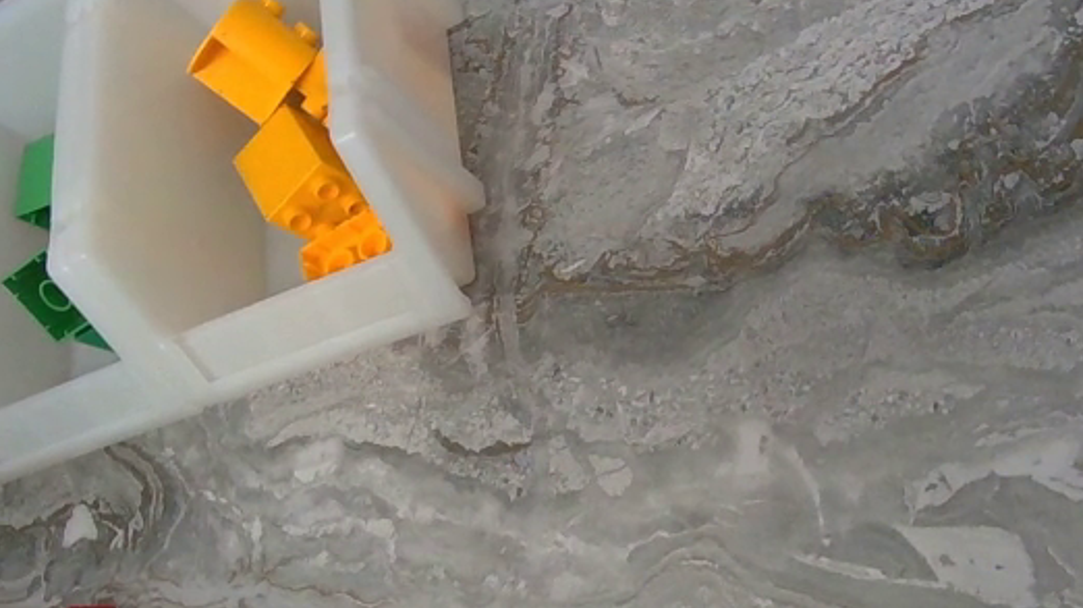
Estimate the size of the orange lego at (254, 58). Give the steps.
Actual span ≈ 3.6 cm
Endpoints: (223, 96), (283, 24)
Span in the image = √((283 − 223)² + (96 − 24)²) = 94 px
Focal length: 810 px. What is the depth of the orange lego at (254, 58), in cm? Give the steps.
Distance = focal length × actual span / span in the image = 810 × 3.6 / 94 = 31.0 cm
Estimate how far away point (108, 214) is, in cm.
27.8
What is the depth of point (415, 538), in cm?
28.4
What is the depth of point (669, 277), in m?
0.271
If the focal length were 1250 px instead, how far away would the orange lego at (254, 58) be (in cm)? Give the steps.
Distance = focal length × actual span / span in the image = 1250 × 3.6 / 94 = 47.9 cm
